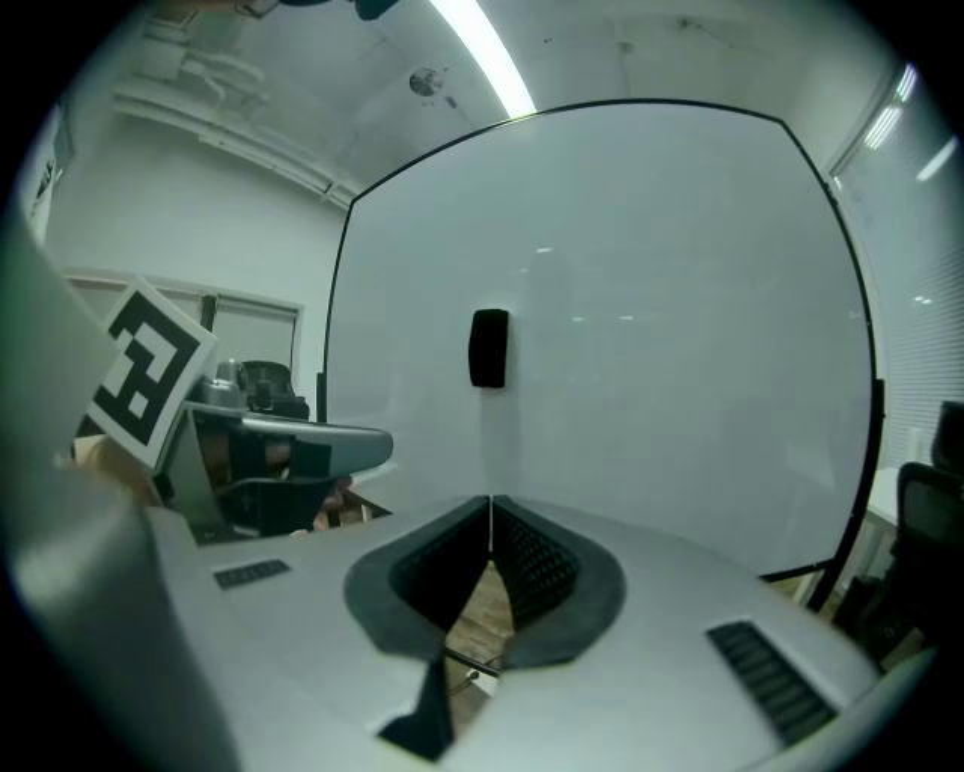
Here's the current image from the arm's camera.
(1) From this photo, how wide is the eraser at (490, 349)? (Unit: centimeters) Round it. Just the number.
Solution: 5
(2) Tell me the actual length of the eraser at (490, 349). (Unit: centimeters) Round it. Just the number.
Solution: 11
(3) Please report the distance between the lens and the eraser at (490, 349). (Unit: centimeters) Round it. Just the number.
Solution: 31
